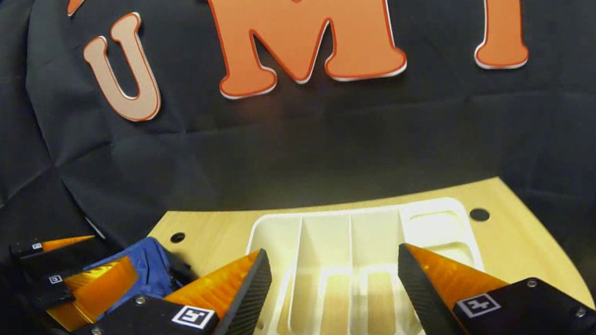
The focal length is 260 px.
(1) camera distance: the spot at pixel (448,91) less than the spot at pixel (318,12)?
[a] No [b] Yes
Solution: [a] No
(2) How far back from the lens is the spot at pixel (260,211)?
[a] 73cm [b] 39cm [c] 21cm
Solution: [a] 73cm
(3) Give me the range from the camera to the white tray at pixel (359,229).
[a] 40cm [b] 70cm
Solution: [a] 40cm
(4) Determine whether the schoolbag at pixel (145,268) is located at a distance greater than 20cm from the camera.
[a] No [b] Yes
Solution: [b] Yes
